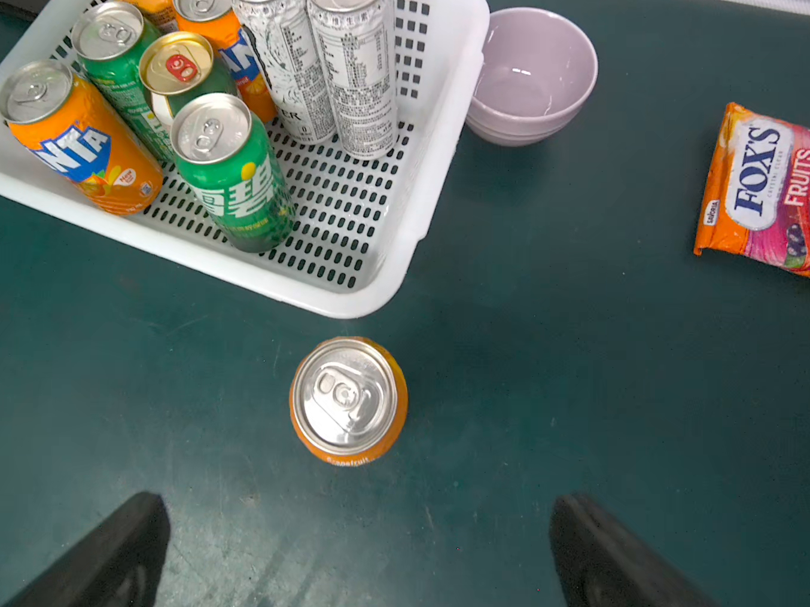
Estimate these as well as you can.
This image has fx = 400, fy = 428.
### Determine whether the orange can at (61, 119) is narrower than 2.8cm. Answer yes or no.
no

### Tell me: the orange can at (61, 119) or the white basket at (365, 204), which is nearer the camera?
the orange can

